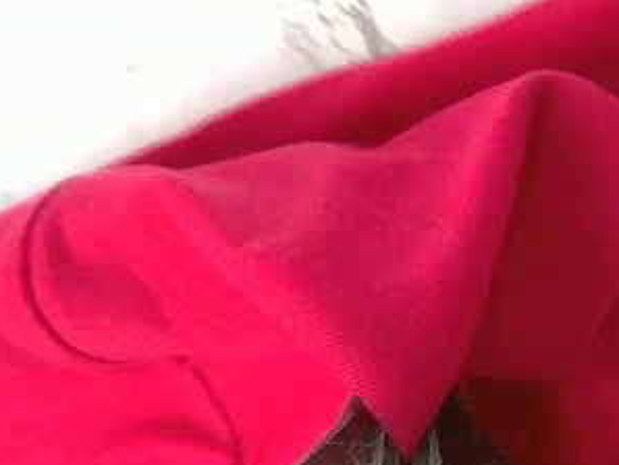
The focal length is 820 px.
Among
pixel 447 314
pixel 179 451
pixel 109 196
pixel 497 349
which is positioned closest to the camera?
pixel 447 314

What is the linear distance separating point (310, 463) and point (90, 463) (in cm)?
14.4

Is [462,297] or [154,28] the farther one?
[154,28]

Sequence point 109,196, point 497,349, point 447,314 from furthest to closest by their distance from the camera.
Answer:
point 109,196, point 497,349, point 447,314

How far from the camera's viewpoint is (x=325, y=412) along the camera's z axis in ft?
0.62

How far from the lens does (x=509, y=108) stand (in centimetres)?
13.8

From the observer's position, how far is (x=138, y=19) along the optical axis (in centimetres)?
22.5

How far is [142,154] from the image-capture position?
22.2 centimetres

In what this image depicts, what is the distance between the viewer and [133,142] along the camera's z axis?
0.766 feet

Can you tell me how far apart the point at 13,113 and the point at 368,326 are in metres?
0.18

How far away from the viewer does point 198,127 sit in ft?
0.68

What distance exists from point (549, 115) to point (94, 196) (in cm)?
9.7

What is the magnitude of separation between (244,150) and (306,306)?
0.279 feet

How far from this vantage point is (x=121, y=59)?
231mm

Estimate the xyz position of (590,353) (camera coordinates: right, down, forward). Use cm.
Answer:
(5.6, 2.4, 15.5)

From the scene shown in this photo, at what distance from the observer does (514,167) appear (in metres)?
0.13

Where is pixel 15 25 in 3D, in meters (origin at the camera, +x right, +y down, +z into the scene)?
(-0.084, -0.060, 0.251)

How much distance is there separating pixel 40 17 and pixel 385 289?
16.7cm

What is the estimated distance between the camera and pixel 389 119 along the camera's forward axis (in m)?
0.18

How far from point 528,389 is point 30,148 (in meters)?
0.17

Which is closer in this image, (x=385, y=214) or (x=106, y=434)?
(x=385, y=214)

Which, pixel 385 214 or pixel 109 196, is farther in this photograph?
pixel 109 196

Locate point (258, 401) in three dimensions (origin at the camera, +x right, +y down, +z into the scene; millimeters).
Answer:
(-12, 41, 200)
